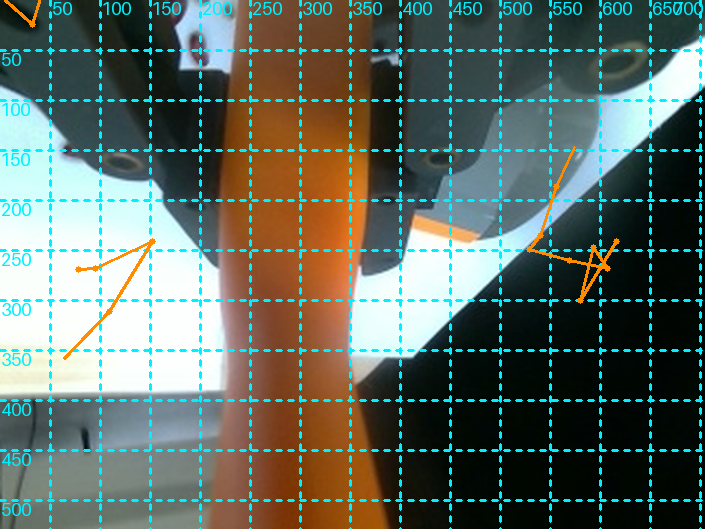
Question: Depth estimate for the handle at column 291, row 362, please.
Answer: The handle at column 291, row 362 is at a depth of 2.7 inches.

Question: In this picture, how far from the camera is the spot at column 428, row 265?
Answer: In camera coordinates, the spot at column 428, row 265 has a depth of 16.6 inches.

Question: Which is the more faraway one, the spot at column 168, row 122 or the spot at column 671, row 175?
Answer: Between the spot at column 168, row 122 and the spot at column 671, row 175, the more distant from the lens is the spot at column 671, row 175.

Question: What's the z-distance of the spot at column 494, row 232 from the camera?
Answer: The camera depth at the spot at column 494, row 232 is 15.8 inches.

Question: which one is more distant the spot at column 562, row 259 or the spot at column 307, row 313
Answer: Seen from the camera, of the spot at column 562, row 259 and the spot at column 307, row 313 the further one is the spot at column 562, row 259.

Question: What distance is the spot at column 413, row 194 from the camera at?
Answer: The camera is separated from the spot at column 413, row 194 by 3.0 inches.

